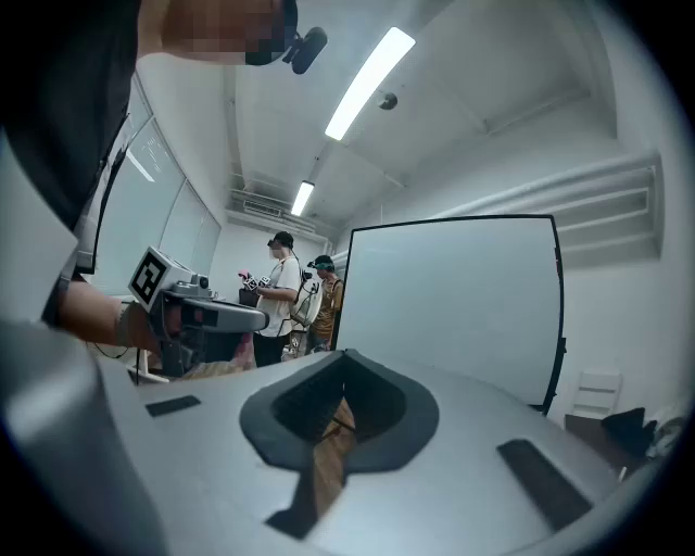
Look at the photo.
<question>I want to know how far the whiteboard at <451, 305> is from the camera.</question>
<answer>About 71.9 centimetres</answer>
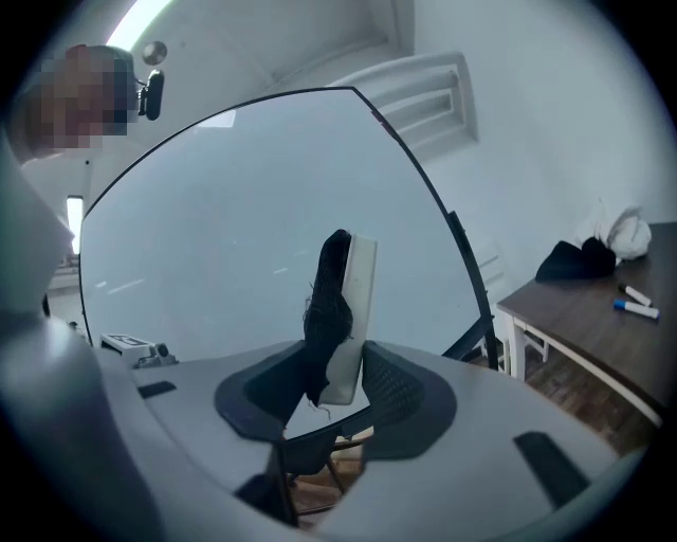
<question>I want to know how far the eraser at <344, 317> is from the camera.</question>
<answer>About 10.1 centimetres</answer>
